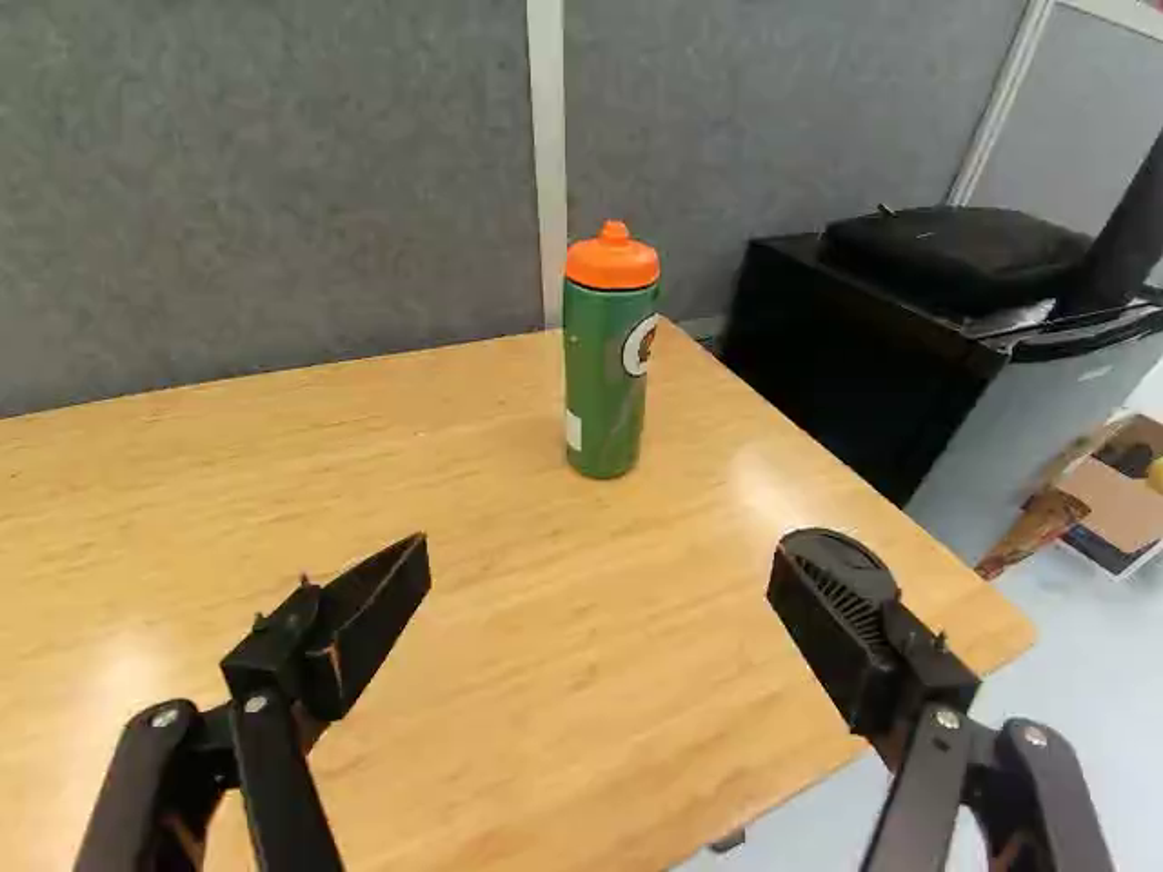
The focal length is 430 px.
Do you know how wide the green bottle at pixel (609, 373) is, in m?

0.068

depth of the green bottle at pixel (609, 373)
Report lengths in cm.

34.4

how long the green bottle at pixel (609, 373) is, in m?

0.218

